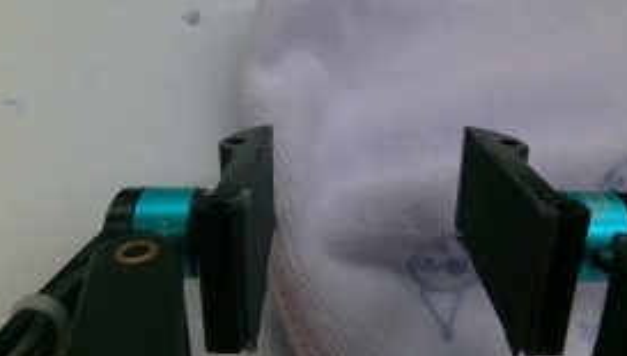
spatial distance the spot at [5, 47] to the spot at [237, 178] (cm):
11.4
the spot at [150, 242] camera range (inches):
2.7
